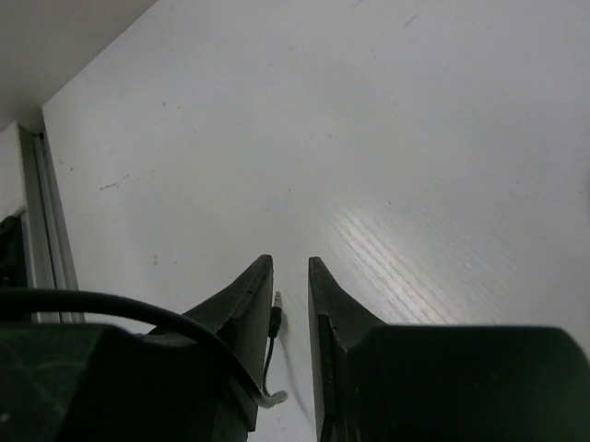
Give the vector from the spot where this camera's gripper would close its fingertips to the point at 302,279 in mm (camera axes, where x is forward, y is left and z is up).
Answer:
(96, -6, -22)

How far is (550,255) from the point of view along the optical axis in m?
0.19

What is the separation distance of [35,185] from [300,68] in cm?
36.2

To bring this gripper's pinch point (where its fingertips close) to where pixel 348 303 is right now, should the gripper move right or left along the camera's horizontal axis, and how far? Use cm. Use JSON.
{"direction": "right", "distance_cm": 1.8}

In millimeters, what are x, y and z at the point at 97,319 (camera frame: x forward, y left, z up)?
(309, 178, -87)

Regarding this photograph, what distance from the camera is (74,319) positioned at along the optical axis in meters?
0.32

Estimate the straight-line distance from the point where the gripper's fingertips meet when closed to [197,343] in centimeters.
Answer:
8.8

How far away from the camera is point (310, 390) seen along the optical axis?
0.21 m

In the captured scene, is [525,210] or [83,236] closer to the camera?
[525,210]

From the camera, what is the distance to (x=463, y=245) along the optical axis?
0.698 feet

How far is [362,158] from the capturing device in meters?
0.27

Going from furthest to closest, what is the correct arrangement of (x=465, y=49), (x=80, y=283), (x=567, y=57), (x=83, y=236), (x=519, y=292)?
(x=83, y=236), (x=80, y=283), (x=465, y=49), (x=567, y=57), (x=519, y=292)

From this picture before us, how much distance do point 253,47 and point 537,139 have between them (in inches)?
11.28

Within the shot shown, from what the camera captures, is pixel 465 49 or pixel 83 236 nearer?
pixel 465 49

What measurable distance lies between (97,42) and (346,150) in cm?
45.5

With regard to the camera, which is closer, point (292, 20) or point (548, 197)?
point (548, 197)

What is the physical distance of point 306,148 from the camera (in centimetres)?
29.2

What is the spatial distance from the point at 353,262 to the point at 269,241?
0.221 feet

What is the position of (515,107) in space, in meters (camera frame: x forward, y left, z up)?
(0.235, -0.140, 0.073)

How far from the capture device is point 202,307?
0.301ft

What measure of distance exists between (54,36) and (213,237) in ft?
1.38

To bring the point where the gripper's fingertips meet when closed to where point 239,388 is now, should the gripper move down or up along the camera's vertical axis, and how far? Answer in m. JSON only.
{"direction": "down", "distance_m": 0.025}

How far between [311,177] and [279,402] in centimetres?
15.6

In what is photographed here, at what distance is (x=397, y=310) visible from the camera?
0.21 meters

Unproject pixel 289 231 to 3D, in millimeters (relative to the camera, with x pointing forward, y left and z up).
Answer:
(265, 10, -10)

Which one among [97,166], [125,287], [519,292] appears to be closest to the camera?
[519,292]

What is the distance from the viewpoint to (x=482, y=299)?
7.75 inches
